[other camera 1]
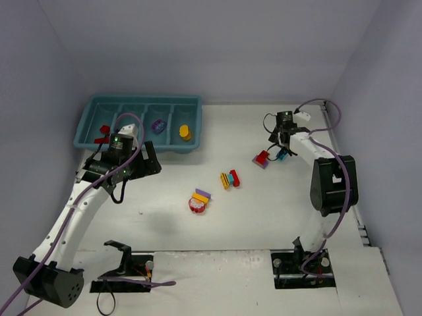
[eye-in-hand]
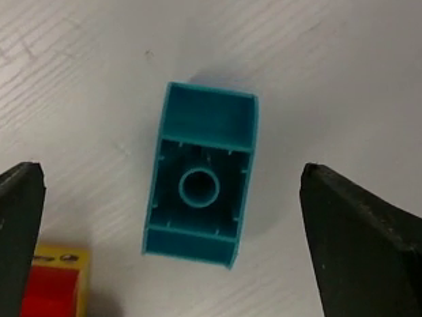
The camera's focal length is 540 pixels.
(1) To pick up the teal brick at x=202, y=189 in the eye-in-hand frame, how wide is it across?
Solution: 3.1 centimetres
